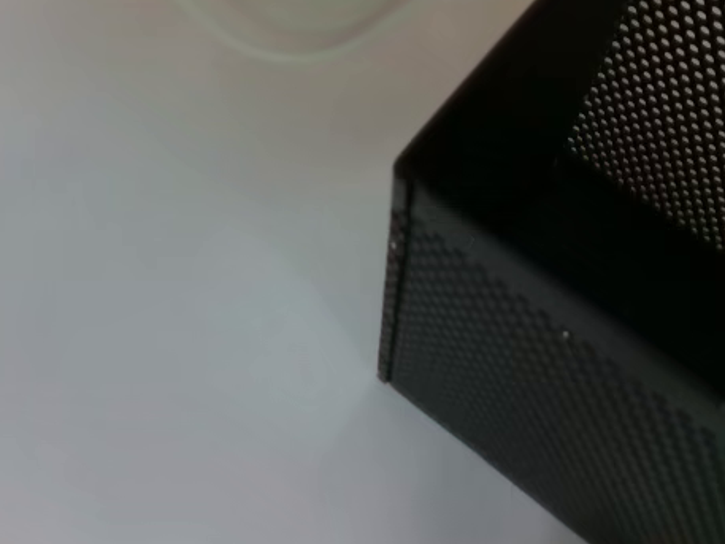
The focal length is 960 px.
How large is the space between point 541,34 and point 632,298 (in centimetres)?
10.4

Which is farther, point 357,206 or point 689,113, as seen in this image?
point 357,206

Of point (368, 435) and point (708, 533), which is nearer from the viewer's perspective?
point (708, 533)

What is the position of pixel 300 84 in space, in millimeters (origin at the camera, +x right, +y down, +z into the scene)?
(-16, -48, 246)

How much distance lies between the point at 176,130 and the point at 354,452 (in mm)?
93

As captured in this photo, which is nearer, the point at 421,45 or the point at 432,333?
the point at 432,333

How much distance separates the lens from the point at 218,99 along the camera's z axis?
24.5 cm

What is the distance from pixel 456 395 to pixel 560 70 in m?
0.06

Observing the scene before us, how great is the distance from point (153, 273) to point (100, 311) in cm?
1.5

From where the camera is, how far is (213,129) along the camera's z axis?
0.24 meters

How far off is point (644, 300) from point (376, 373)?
6.3cm

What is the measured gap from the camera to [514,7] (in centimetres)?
25.5

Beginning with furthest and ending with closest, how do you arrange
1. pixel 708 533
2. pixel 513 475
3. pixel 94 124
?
1. pixel 94 124
2. pixel 513 475
3. pixel 708 533

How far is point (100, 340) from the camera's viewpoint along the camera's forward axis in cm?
22.2

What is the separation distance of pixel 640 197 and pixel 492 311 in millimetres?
110

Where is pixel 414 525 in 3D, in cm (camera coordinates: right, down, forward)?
(1.1, 5.4, 20.8)

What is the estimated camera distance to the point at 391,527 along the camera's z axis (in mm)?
207

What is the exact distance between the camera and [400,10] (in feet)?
0.83

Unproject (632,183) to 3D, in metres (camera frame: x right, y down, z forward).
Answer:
(0.062, -0.021, 0.226)

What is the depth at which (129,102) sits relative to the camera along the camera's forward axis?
0.24m

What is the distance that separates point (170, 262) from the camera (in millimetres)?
229

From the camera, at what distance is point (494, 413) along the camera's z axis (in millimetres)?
174

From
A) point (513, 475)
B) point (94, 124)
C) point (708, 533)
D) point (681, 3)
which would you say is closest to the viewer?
point (708, 533)
